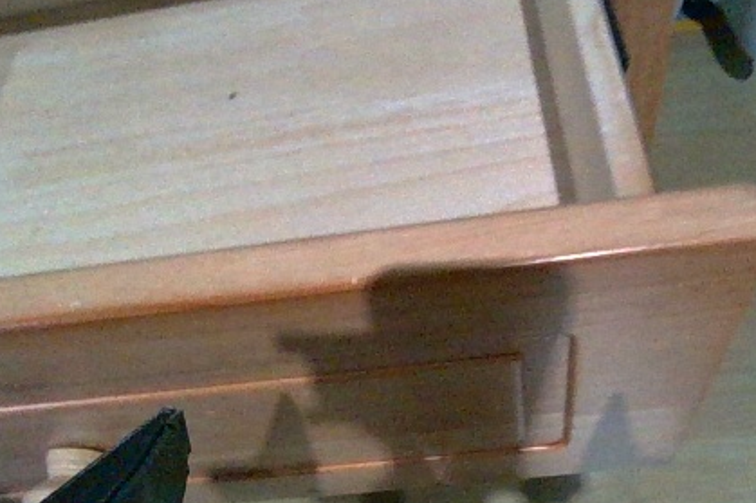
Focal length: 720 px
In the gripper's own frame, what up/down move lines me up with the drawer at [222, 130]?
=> down by 39mm
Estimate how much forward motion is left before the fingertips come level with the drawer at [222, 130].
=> 247mm
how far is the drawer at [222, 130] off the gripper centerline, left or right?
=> left by 99mm
